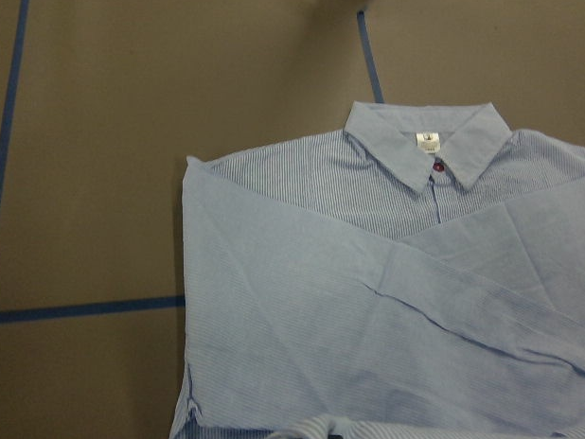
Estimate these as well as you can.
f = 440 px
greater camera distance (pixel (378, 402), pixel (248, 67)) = pixel (248, 67)
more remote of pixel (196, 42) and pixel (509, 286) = pixel (196, 42)
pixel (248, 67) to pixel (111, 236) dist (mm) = 245
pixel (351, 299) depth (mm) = 404
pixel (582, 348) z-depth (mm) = 409
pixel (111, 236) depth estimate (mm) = 407
